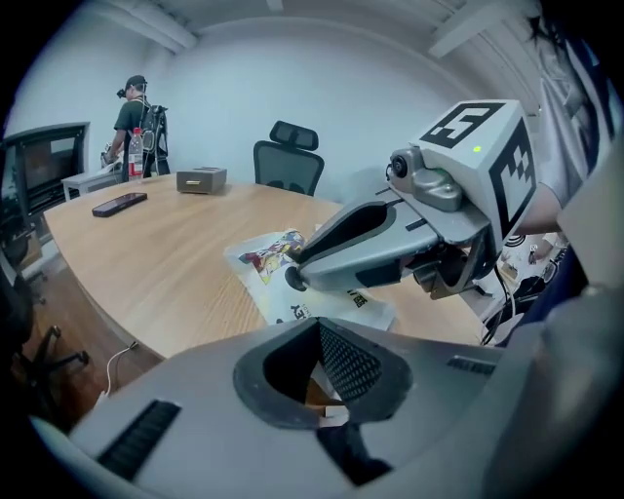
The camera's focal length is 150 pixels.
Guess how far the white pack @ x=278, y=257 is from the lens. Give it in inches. approx. 5.9in
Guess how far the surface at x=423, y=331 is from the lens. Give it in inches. approx. 5.7in
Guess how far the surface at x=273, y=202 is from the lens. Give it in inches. approx. 18.5in
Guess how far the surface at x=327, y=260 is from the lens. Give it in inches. approx. 4.1in
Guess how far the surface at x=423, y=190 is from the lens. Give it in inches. approx. 3.1in
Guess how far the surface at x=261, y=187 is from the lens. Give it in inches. approx. 26.4in
